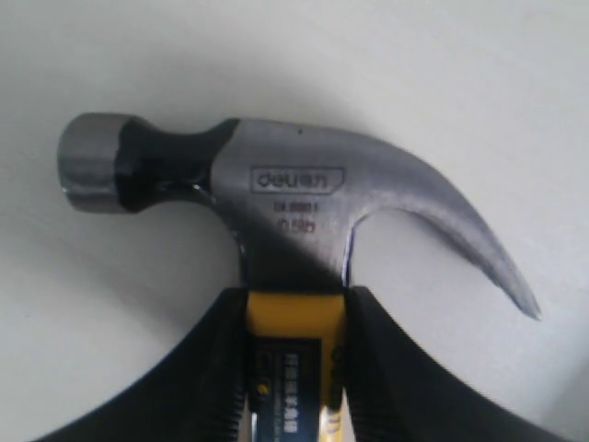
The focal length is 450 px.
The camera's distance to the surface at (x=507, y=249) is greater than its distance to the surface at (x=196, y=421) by 0.05m.
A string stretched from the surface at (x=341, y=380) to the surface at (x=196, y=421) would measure 0.04m.
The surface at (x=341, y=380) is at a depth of 0.10m.
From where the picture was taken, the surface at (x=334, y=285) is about 0.10m away.
